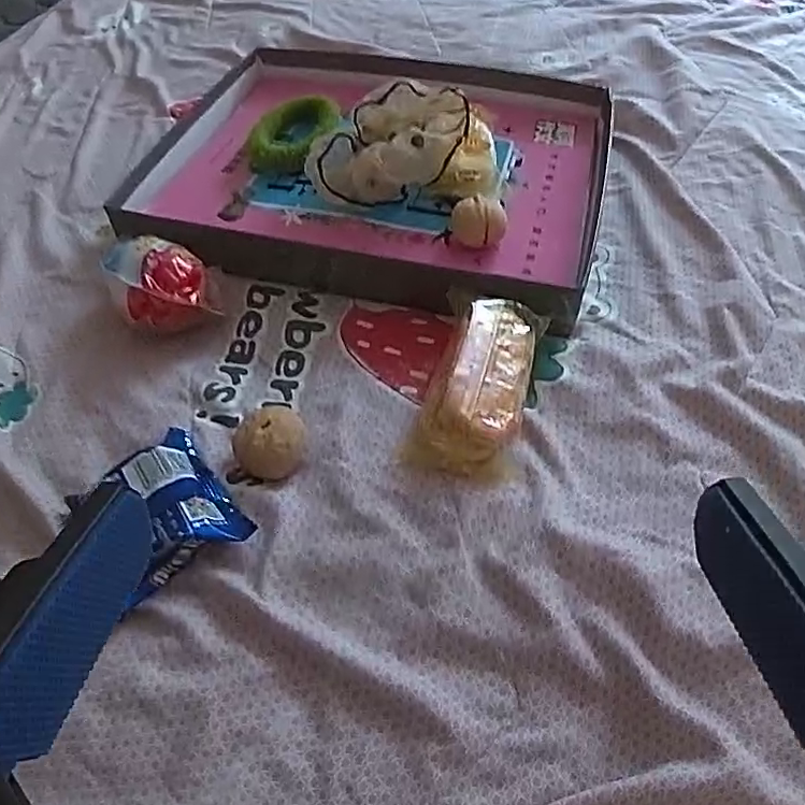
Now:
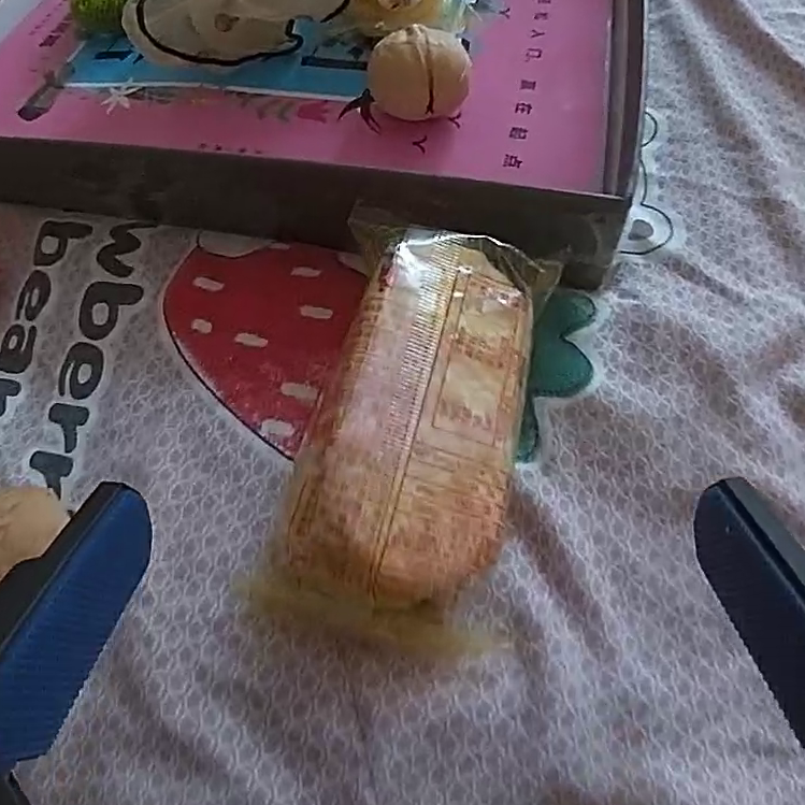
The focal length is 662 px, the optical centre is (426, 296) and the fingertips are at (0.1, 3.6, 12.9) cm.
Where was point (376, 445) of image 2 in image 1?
[469, 381]
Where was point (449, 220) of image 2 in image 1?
[497, 295]
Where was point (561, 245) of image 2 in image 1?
[549, 311]
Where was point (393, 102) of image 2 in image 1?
[465, 238]
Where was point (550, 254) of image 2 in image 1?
[544, 314]
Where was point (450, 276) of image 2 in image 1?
[498, 318]
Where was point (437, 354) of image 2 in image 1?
[493, 348]
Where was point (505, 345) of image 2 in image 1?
[522, 349]
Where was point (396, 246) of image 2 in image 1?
[473, 303]
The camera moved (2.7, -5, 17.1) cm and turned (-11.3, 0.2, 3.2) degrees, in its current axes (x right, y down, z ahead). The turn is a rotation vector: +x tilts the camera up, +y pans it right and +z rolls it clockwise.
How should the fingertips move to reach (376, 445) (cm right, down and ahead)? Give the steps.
In image 1: (469, 381)
Lens distortion: small
Corrected for the turn = (469, 381) rotated by (11.3, -0.2, -3.2) degrees = (467, 248)
Shift in y = 248 - 445 = -197 px
Pixels from centre = 248 - 296 = -48 px
Depth = (focal length · move down - pixels from centre · move ahead) / shift = (662 · (-5) - (-48) · 17.1) / (-197) = (-3310 - (-820.8)) / (-197) = -2489.2 / (-197) = 12.6 cm
Right of the camera = (x - centre x) · depth / focal length = (376 - 426) · 12.6 / 662 = -1.0 cm
Down from the camera = (y - centre y) · depth / focal length = (445 - 296) · 12.6 / 662 = 2.8 cm
From the fingertips = (right, down, depth) - fingertips = (-1.0, 2.8, 12.6) - (0.1, 3.6, 12.9) = (-1.1, -0.8, -0.3) cm
Between the fingers? yes
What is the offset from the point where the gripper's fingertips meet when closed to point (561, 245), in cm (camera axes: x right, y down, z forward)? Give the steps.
In image 1: (549, 311)
Lens distortion: small
Corrected for the turn = (549, 311) rotated by (11.3, -0.2, -3.2) degrees = (546, 172)
Shift in y = 172 - 245 = -73 px
Pixels from centre = 172 - 296 = -124 px
Depth = (focal length · move down - pixels from centre · move ahead) / shift = (662 · (-5) - (-124) · 17.1) / (-73) = (-3310 - (-2120.4)) / (-73) = -1189.6 / (-73) = 16.3 cm
Right of the camera = (x - centre x) · depth / focal length = (561 - 426) · 16.3 / 662 = 3.3 cm
Down from the camera = (y - centre y) · depth / focal length = (245 - 296) · 16.3 / 662 = -1.3 cm
From the fingertips = (right, down, depth) - fingertips = (3.3, -1.3, 16.3) - (0.1, 3.6, 12.9) = (3.2, -4.9, 3.4) cm
Between the fingers? no
